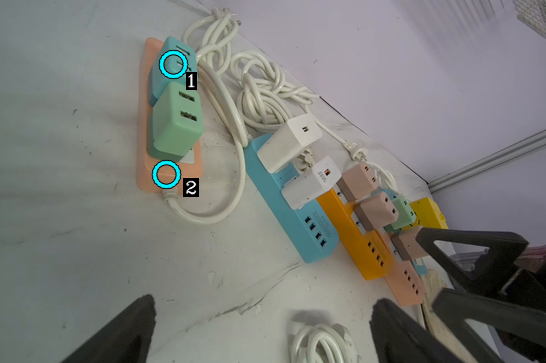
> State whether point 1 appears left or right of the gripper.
Looks like left.
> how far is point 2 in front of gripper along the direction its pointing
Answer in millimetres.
Approximately 107mm.
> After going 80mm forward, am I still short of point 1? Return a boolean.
true
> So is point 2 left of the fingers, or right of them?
That's left.
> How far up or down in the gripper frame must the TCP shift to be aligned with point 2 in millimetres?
Shift 11mm up to line up.
